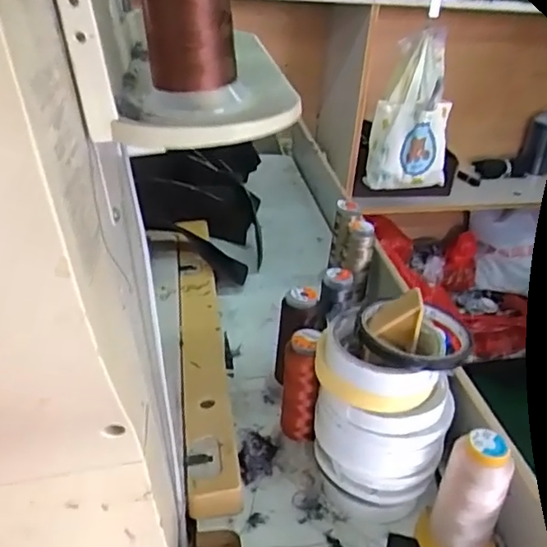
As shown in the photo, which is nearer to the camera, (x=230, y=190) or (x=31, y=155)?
(x=31, y=155)

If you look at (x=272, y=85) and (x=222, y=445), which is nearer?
(x=272, y=85)

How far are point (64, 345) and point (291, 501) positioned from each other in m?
0.32

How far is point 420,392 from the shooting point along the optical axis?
0.42m

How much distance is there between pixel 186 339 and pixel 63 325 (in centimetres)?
40.7

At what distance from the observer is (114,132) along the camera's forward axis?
0.29 meters

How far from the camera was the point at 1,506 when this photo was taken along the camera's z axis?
1.131 ft

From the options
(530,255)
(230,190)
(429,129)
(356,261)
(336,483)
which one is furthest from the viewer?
(530,255)

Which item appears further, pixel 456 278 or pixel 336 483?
pixel 456 278

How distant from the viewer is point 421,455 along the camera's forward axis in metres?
0.45

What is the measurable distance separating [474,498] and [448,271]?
1.51 meters

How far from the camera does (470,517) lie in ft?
1.45

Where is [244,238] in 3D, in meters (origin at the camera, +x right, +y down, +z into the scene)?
(-0.047, -0.057, 0.934)

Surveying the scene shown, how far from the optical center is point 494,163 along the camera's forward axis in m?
1.80

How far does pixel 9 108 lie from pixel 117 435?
0.20m

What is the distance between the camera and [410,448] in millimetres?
444

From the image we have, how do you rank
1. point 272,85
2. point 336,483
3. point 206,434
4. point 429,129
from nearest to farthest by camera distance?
1. point 272,85
2. point 336,483
3. point 206,434
4. point 429,129

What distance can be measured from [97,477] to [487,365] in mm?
1844

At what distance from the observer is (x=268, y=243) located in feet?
3.10

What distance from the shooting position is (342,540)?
0.48 m

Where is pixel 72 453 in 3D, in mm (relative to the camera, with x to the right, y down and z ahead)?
(-116, 104, 333)

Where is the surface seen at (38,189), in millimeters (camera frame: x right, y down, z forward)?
(-86, -31, 211)

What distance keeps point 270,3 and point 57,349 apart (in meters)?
1.18
